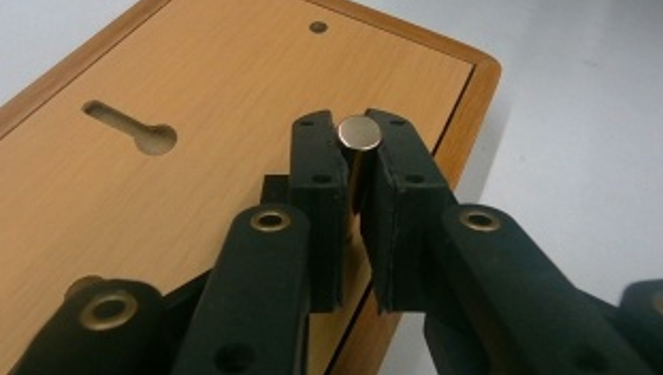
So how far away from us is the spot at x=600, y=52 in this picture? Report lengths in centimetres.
20.2 centimetres
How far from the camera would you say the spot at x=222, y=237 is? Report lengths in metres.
0.106 metres
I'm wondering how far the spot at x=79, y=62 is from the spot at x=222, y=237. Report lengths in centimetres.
8.5 centimetres
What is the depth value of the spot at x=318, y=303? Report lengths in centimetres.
8.8 centimetres
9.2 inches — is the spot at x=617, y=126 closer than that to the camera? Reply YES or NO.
YES
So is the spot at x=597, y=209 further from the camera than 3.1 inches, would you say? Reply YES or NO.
YES
